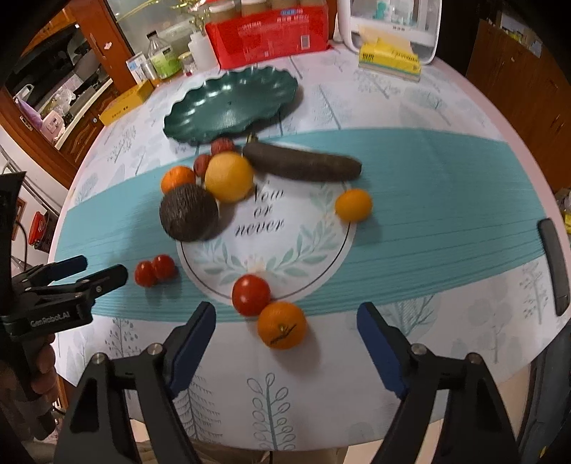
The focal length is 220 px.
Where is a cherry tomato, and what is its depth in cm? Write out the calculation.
Pixel: (251, 294)
Edge pixels: (236, 310), (264, 280)
Size in the image = √((264 − 236)² + (310 − 280)²) = 41 px
True size ≈ 3.5 cm
Distance from the camera = focal length × true size / size in the image = 220 × 3.5 / 41 = 18.8 cm
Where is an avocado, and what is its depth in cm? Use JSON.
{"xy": [188, 213], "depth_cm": 18.2}
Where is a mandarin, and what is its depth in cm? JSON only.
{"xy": [282, 325], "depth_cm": 15.3}
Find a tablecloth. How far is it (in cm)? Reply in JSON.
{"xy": [428, 178], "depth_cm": 21.8}
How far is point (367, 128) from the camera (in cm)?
25.9
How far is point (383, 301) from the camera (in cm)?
17.9
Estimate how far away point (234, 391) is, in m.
0.165
